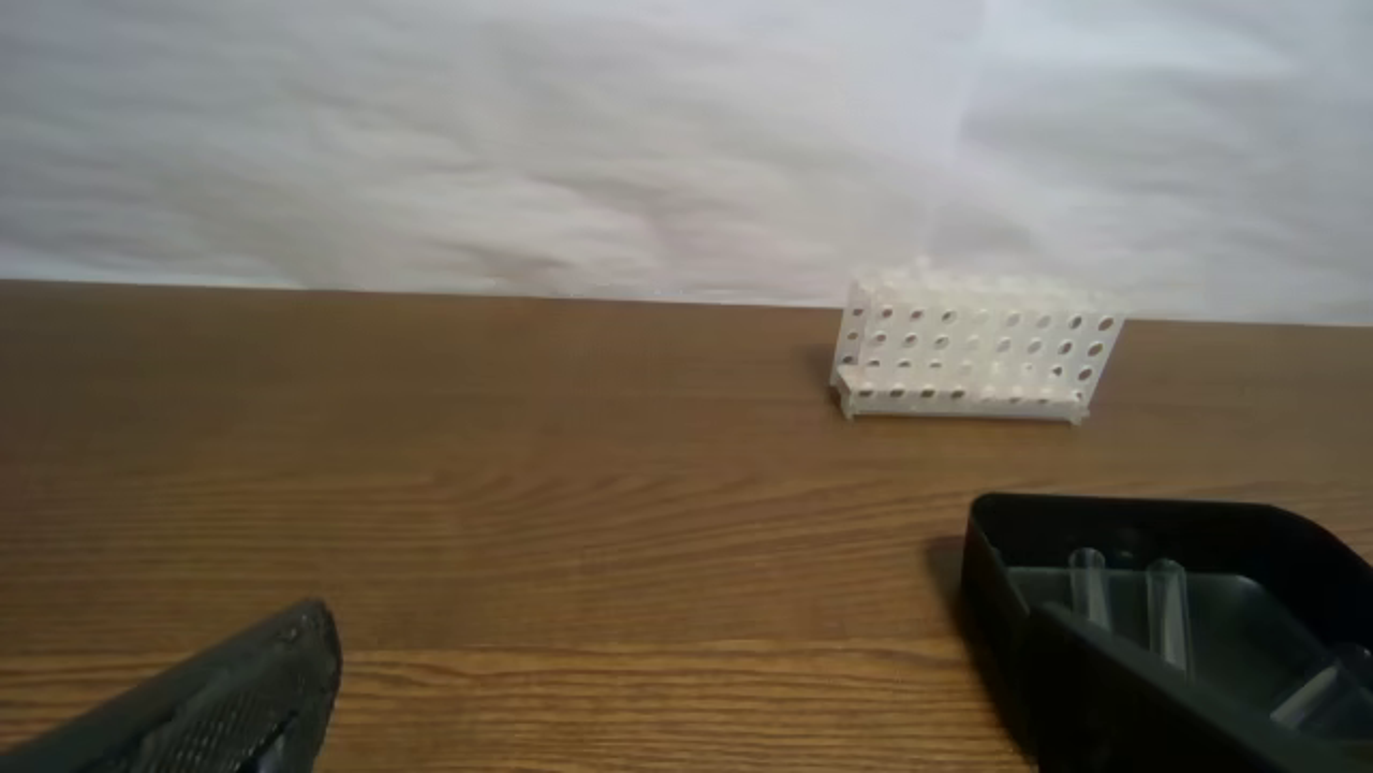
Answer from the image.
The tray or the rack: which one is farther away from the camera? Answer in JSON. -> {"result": "rack"}
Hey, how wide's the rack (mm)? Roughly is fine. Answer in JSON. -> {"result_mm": 98}
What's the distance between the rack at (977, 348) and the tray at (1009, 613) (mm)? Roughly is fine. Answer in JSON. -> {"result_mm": 227}
